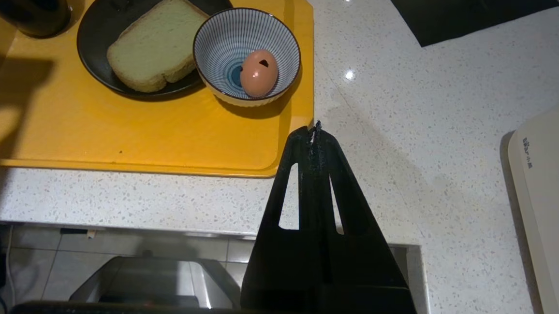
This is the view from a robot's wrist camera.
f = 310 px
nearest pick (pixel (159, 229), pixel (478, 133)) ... pixel (159, 229)
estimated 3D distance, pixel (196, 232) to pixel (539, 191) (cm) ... 36
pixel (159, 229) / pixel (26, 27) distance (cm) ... 31
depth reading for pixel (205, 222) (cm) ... 34
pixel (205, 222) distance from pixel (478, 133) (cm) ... 35
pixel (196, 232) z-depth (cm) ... 34
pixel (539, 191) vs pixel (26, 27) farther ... pixel (26, 27)
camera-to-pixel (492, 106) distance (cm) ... 41
